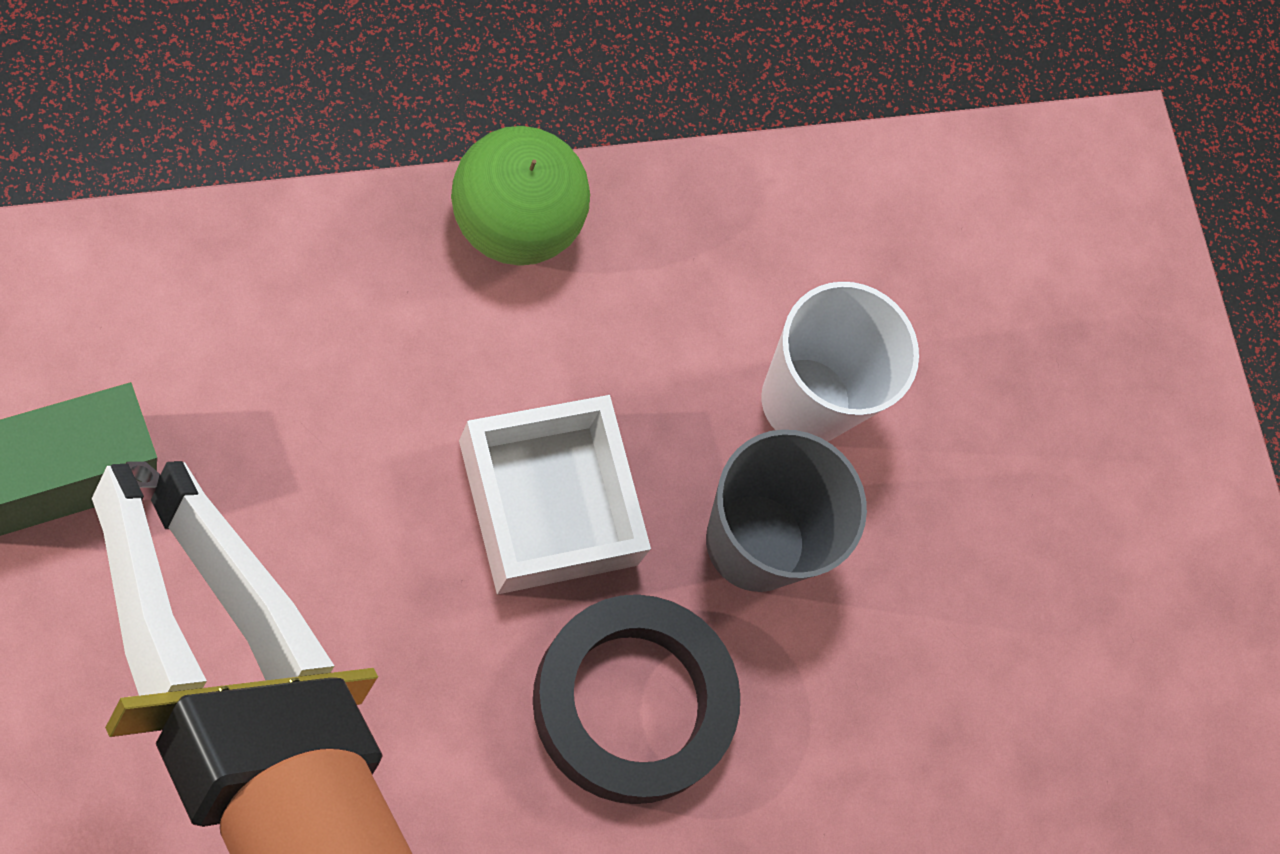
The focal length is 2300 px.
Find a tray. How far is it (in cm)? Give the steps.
Position in the image: (553, 494)
Endpoints: (533, 409), (574, 577)
Size in pixels = √((574 - 533)² + (577 - 409)²) = 173 px
Physical size ≈ 9.8 cm
Depth = focal length · physical size / size in pixels = 2300 · 9.8 / 173 = 130.3 cm
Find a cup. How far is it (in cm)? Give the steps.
Position in the image: (784, 511)
Endpoints: (706, 532), (860, 480)
Size in pixels = √((860 - 706)² + (532 - 480)²) = 163 px
Physical size ≈ 9.1 cm
Depth = focal length · physical size / size in pixels = 2300 · 9.1 / 163 = 128.4 cm
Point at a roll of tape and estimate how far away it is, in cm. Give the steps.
Position in the image: (693, 655)
Endpoints: (563, 772), (709, 626)
Size in pixels = √((709 - 563)² + (772 - 626)²) = 206 px
Physical size ≈ 11.7 cm
Depth = focal length · physical size / size in pixels = 2300 · 11.7 / 206 = 130.6 cm
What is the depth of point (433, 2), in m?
2.217
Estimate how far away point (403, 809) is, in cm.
125.5
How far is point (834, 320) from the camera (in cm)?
134.5
